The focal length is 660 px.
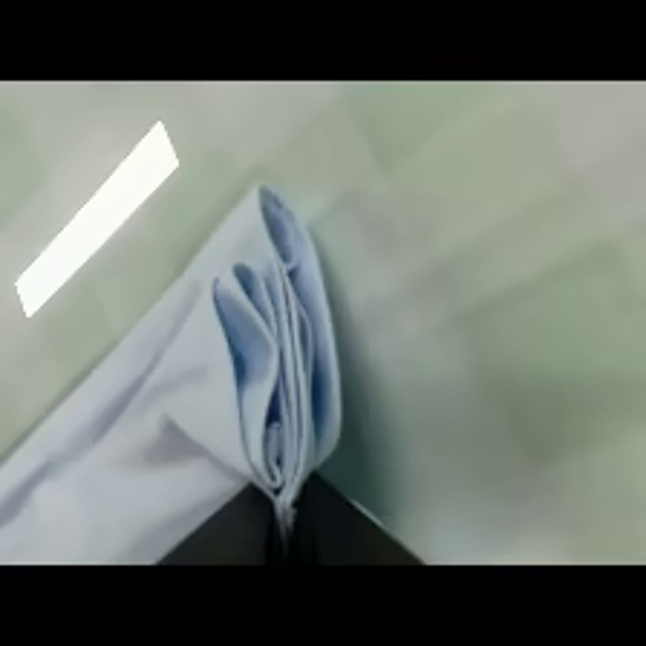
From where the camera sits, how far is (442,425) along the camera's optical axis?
0.570 ft

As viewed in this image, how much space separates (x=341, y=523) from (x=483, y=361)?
0.176 ft

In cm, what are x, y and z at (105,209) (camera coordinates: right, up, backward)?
(-6.5, 5.5, -24.4)

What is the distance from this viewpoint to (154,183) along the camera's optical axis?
22.8 centimetres

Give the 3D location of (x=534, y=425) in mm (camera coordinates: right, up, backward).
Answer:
(61, -16, -159)

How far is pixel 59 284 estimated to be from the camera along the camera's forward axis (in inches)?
10.39

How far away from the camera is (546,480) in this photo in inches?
6.26

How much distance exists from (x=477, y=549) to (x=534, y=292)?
0.07m

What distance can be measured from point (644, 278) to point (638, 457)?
0.04m

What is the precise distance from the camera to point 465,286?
16.6cm

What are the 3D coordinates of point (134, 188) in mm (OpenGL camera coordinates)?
(-52, 60, -234)

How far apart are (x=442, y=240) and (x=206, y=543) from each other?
94 mm

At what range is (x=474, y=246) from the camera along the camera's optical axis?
6.44 inches

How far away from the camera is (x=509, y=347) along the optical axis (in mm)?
161

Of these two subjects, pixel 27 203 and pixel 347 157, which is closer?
pixel 347 157

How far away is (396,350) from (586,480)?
0.06 meters

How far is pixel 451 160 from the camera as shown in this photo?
16.5cm

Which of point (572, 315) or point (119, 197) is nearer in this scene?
point (572, 315)

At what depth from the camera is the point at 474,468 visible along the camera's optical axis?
0.17 metres

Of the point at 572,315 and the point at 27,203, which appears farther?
the point at 27,203
